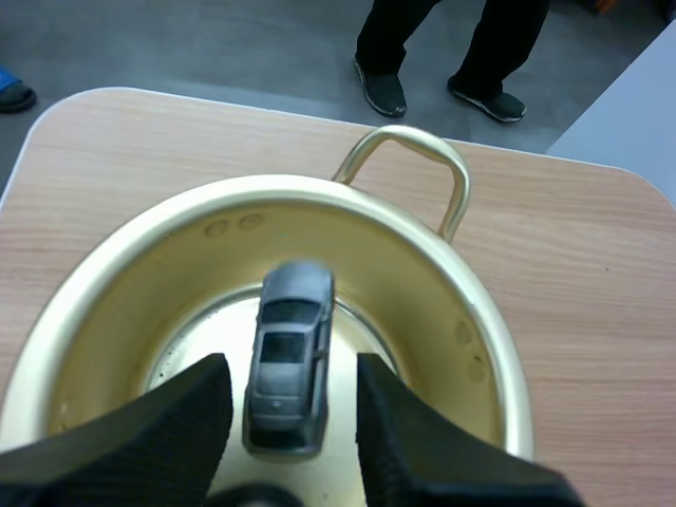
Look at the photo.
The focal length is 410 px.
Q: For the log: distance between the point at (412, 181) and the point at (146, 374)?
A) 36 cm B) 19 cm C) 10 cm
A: B
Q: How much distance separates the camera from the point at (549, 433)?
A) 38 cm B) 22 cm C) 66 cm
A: B
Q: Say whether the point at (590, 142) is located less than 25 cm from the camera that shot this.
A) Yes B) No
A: B
